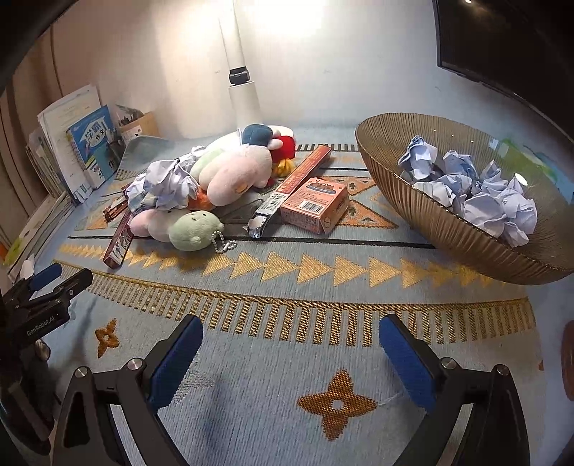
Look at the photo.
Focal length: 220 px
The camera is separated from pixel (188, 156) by 10 inches.
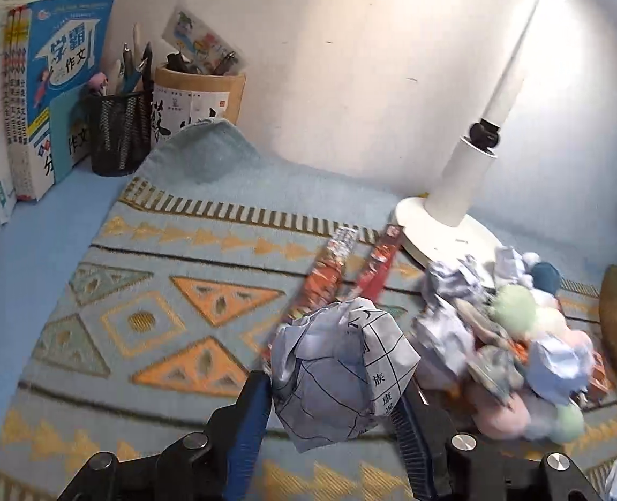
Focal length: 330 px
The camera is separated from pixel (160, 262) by 9 inches.
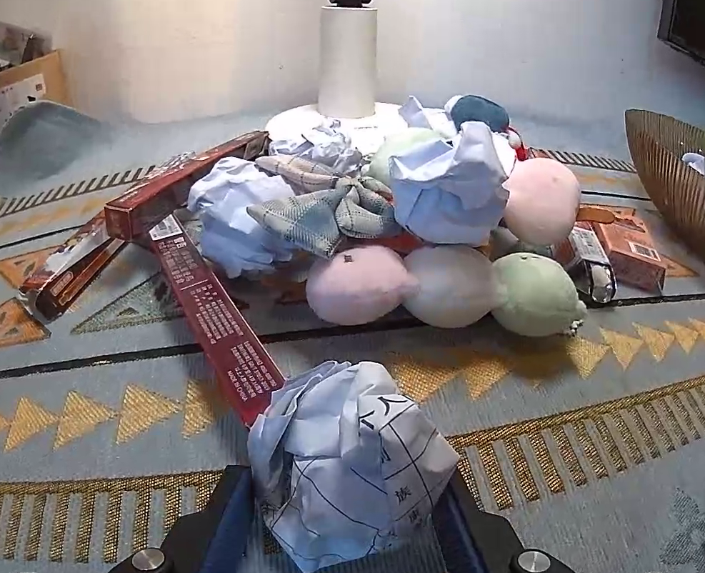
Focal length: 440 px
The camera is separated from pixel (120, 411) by 6 inches.
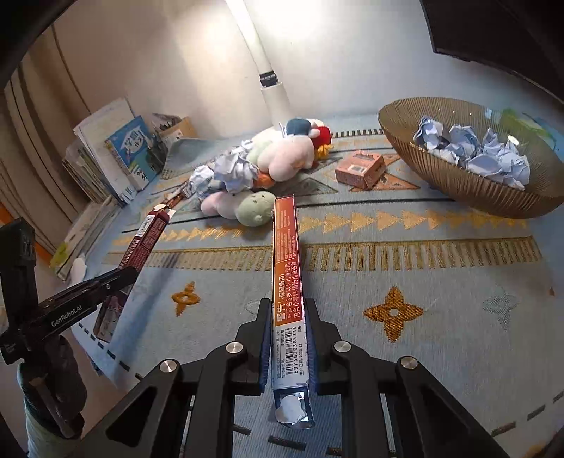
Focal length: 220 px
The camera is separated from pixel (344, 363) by 3 inches.
